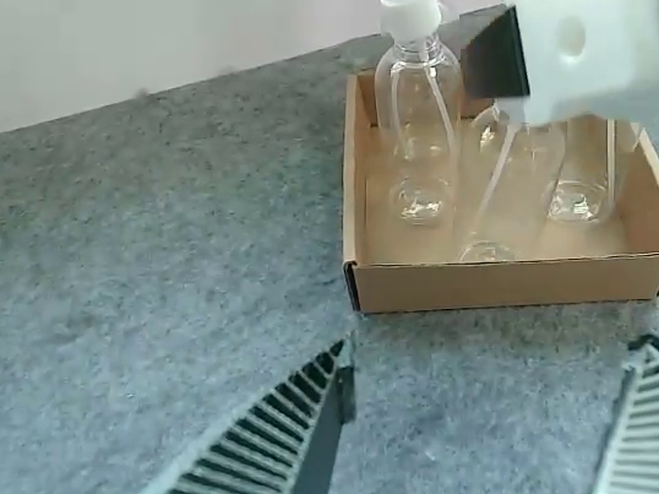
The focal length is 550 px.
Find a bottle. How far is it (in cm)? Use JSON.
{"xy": [417, 74], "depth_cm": 24.8}
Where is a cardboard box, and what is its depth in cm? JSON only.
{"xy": [626, 258], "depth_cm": 23.9}
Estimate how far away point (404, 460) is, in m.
0.234
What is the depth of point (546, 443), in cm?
23.2
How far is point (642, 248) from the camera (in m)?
0.272
